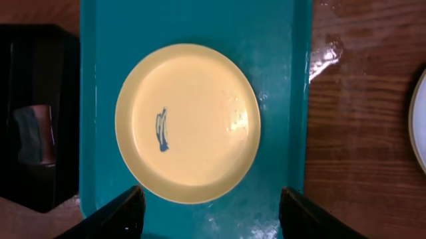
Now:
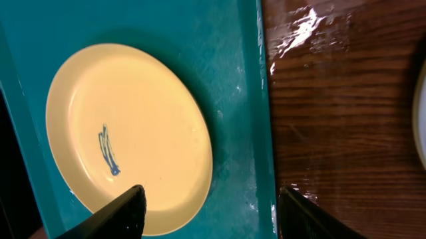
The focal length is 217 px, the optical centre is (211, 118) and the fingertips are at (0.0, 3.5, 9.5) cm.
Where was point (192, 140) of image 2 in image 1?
[240, 126]
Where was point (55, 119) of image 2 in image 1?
[124, 100]
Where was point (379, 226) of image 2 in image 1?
[381, 209]
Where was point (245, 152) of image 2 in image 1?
[282, 140]
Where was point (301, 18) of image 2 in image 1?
[334, 49]
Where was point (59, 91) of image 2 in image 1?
[134, 79]
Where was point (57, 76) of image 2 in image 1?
[137, 67]
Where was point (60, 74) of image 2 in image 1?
[139, 65]
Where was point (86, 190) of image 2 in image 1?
[133, 160]
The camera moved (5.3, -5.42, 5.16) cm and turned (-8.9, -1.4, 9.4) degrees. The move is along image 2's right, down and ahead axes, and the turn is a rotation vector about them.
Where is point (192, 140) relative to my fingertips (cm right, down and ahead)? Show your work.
Same point in image 1: (240, 126)
Lens distortion: small
With the camera's turn undone = (240, 126) rotated by (8.9, 1.4, -9.4) degrees = (244, 87)
Shift in y = 87 - 140 = -53 px
Pixels from centre = 87 - 118 = -31 px
Depth = (focal length * move down - pixels from centre * move ahead) / shift = (217 * (-5.42) - (-31) * 5.16) / (-53) = (-1176.14 - (-159.96)) / (-53) = -1016.18 / (-53) = 19.2 cm
Right of the camera = (x - centre x) * depth / focal length = (192 - 211) * 19.2 / 217 = -1.7 cm
Down from the camera = (y - centre y) * depth / focal length = (140 - 118) * 19.2 / 217 = 1.9 cm
Offset = (right, down, depth) - fingertips = (-1.7, 1.9, 19.2) - (0.0, 3.5, 9.5) = (-1.7, -1.6, 9.7) cm
Would closing now pinch that exact spot? no
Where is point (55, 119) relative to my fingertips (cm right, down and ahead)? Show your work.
Same point in image 1: (124, 100)
Lens distortion: small
With the camera's turn undone = (124, 100) rotated by (8.9, 1.4, -9.4) degrees = (124, 80)
Shift in x = 124 - 55 = 69 px
Pixels from centre = 124 - 211 = -87 px
Depth = (focal length * move right - pixels from centre * move ahead) / shift = (217 * 5.3 - (-87) * 5.16) / 69 = (1150.1 - (-448.92)) / 69 = 1599.02 / 69 = 23.2 cm
Right of the camera: about -16.9 cm
Down from the camera: about 0.0 cm
Offset = (right, down, depth) - fingertips = (-16.9, 0.0, 23.2) - (0.0, 3.5, 9.5) = (-16.9, -3.5, 13.7) cm
Would closing now pinch that exact spot? no
